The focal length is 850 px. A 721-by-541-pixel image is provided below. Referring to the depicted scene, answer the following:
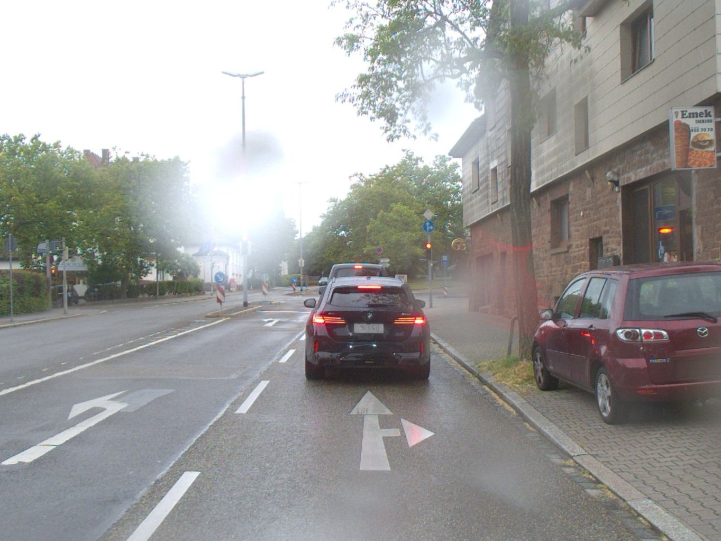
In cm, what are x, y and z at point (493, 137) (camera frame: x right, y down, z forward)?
(441, -421, 2825)

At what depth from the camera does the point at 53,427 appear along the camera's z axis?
28.4ft

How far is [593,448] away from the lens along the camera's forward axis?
7525mm

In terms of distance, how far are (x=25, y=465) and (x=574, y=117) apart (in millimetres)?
15182

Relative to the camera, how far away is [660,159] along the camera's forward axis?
15101mm

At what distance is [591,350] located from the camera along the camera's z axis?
841 cm

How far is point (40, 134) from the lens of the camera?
63939mm

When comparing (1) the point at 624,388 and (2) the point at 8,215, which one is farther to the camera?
(2) the point at 8,215

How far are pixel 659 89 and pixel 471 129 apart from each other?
1597 centimetres

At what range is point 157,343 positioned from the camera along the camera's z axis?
19.0m

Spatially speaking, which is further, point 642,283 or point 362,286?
point 362,286

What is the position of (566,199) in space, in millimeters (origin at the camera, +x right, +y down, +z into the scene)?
(5254, -1720, 21641)

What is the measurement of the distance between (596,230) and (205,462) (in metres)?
13.4

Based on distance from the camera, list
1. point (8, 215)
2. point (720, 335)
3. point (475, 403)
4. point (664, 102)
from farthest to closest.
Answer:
1. point (8, 215)
2. point (664, 102)
3. point (475, 403)
4. point (720, 335)

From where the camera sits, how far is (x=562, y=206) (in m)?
22.3

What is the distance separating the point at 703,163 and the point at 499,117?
15244 millimetres

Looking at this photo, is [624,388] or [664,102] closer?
[624,388]

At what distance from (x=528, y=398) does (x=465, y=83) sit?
7751mm

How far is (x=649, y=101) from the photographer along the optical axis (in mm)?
14871

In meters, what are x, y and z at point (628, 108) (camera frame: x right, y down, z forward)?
(5.00, -2.87, 15.83)

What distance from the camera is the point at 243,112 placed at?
3952 cm

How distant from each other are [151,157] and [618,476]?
59.9m

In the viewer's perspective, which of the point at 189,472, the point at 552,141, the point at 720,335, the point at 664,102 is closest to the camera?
the point at 189,472
